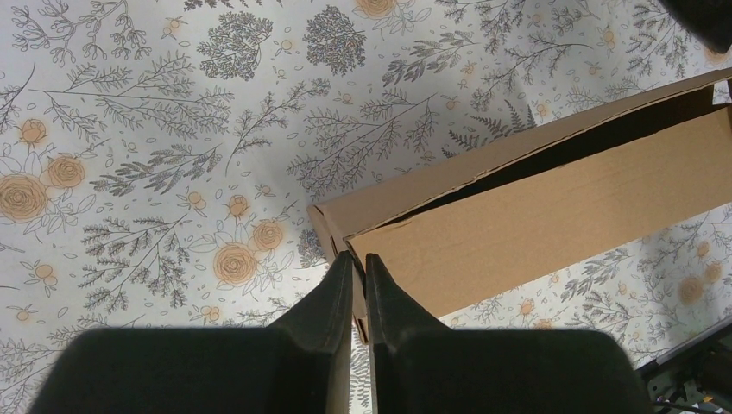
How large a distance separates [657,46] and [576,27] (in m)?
0.112

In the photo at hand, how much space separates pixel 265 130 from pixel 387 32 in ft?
0.499

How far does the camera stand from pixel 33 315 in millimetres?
320

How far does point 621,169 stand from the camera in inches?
8.22

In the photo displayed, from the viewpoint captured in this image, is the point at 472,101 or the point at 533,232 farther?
the point at 472,101

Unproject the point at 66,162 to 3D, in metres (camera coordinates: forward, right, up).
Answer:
(0.313, -0.257, 0.041)

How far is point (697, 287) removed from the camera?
18.94 inches

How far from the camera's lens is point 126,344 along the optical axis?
1.29 inches

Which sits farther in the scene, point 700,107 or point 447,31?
point 447,31

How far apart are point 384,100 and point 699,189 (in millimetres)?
253

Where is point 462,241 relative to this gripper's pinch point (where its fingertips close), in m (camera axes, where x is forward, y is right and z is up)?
(0.043, 0.051, 0.003)

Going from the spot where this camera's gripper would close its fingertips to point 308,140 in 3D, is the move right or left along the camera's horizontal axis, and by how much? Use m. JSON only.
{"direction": "left", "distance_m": 0.054}

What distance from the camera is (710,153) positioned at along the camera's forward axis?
0.222 metres

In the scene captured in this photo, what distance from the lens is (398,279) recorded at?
0.612 feet

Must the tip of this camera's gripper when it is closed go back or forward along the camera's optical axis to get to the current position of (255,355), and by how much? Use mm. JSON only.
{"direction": "back", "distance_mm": 117}

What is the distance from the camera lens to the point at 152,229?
0.333 meters

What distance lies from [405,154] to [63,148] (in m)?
0.303

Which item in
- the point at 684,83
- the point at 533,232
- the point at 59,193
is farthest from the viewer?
the point at 59,193

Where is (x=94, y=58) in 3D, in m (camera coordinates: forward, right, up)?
(0.310, -0.231, 0.129)

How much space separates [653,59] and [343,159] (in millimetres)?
386

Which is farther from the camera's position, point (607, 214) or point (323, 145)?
point (323, 145)

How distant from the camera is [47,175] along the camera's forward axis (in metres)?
0.311

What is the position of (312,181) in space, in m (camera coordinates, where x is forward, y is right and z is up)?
(0.360, -0.053, 0.028)

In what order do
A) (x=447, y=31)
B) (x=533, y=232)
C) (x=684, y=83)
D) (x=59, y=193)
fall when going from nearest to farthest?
(x=533, y=232), (x=684, y=83), (x=59, y=193), (x=447, y=31)

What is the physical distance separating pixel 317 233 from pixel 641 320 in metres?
0.428

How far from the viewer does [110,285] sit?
0.330m

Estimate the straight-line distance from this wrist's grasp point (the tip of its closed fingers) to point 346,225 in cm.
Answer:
4.1
